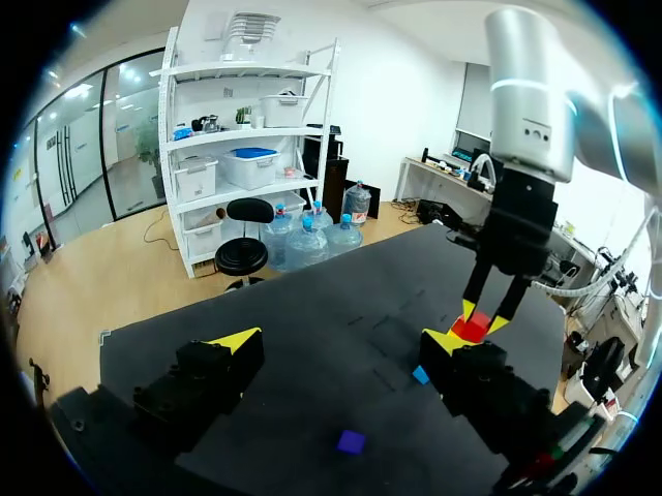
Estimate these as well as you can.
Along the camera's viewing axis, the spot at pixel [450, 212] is 247 cm out.
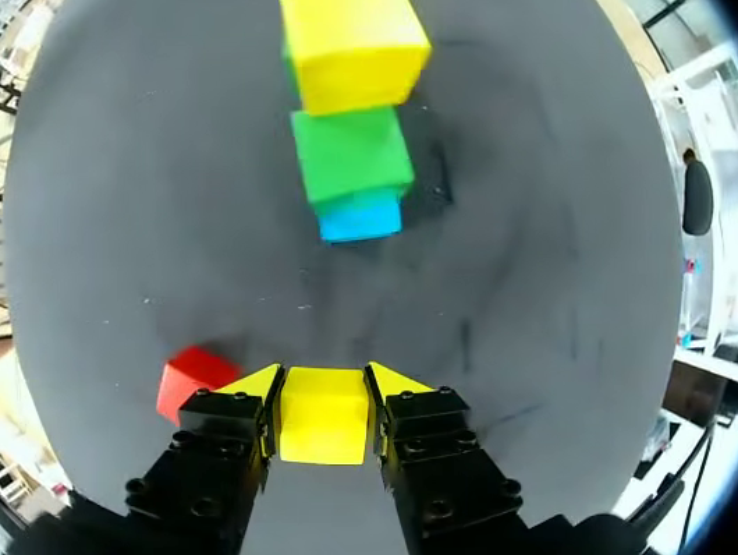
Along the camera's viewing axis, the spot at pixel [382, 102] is 7 cm out.
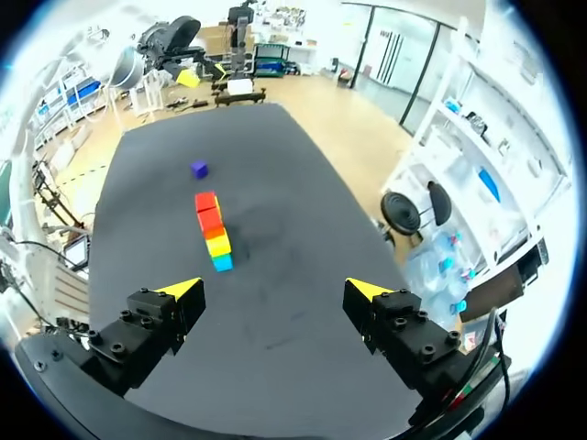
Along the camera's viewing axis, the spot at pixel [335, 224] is 42 cm out.
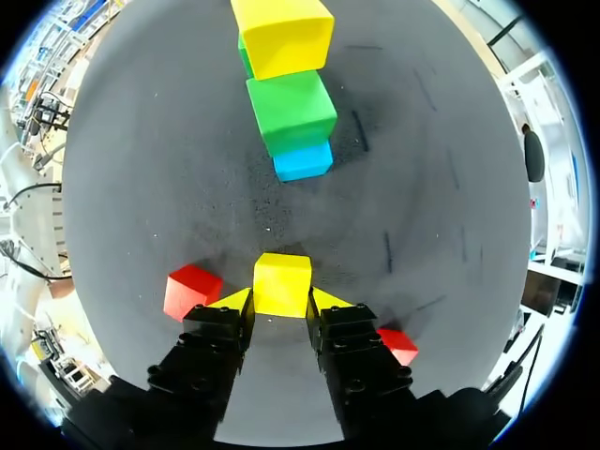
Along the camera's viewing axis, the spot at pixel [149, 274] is 13 cm out.
